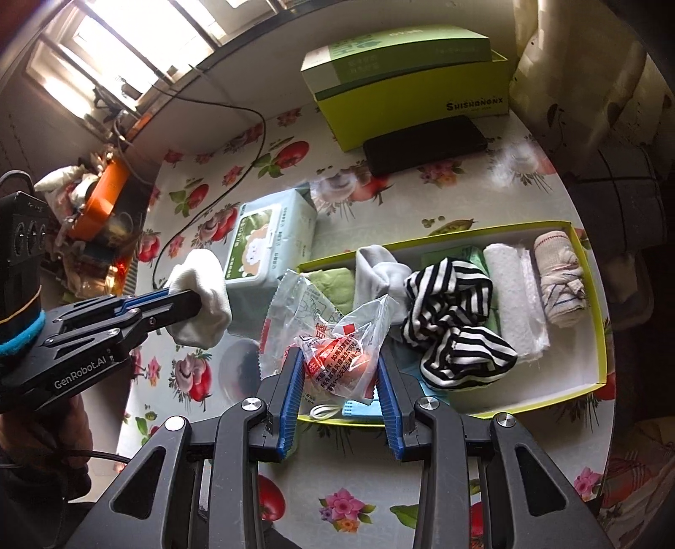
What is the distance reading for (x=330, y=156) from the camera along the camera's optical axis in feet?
1.177

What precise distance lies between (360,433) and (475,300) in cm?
15.7

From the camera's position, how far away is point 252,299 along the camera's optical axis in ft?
0.812

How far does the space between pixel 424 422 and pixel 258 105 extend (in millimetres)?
584

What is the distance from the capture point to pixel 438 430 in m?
0.064

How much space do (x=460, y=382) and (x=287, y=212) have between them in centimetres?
22.7

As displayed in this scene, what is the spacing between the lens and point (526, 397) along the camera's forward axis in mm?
164

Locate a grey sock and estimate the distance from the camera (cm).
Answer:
(376,275), 19.0 cm

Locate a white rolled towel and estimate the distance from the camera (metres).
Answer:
[511, 296], 0.174 metres

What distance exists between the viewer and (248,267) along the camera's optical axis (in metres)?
0.245

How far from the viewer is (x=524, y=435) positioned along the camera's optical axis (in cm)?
5.5

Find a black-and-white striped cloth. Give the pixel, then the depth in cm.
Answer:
[456, 321], 18.6 cm

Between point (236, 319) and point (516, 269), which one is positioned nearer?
point (516, 269)

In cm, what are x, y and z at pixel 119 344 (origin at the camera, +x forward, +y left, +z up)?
(9.2, 10.7, -2.8)

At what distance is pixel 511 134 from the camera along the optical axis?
0.819 feet

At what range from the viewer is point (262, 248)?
0.248 metres

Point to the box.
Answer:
[601,338]

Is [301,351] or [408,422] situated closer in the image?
[408,422]

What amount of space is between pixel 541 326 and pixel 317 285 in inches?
7.97

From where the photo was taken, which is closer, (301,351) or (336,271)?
(301,351)

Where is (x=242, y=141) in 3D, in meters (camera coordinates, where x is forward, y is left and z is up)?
(0.496, 0.214, 0.330)
